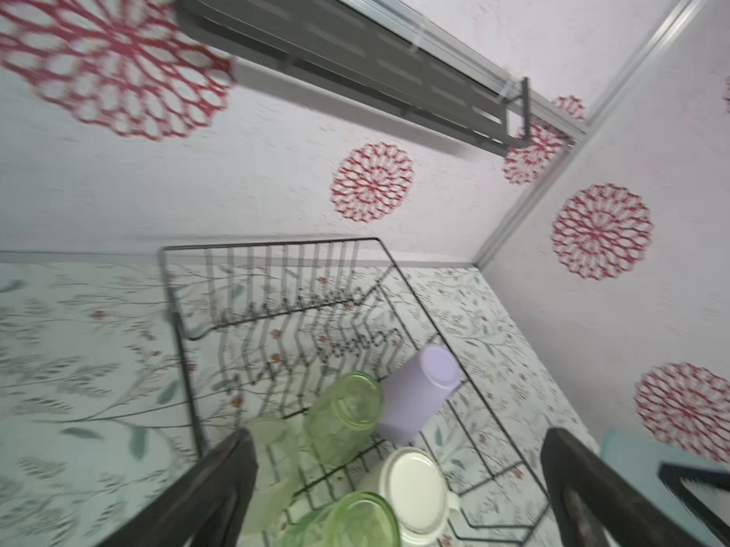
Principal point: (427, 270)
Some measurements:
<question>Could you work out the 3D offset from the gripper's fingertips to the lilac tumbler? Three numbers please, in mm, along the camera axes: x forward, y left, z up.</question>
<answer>(272, -19, -81)</answer>
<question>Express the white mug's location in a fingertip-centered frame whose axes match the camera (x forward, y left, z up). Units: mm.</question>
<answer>(230, -5, -156)</answer>
